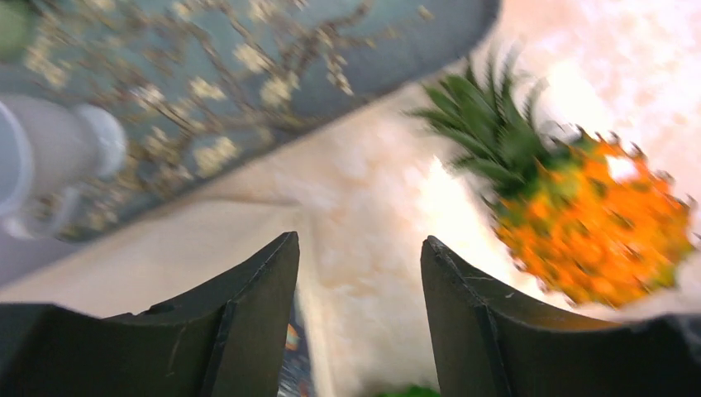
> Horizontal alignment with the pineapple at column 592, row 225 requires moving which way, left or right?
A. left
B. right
B.
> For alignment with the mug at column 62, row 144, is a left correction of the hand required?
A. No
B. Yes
B.
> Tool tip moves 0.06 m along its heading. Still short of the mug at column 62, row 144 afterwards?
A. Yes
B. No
A.
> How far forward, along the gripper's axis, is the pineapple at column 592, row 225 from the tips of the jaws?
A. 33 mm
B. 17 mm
A.
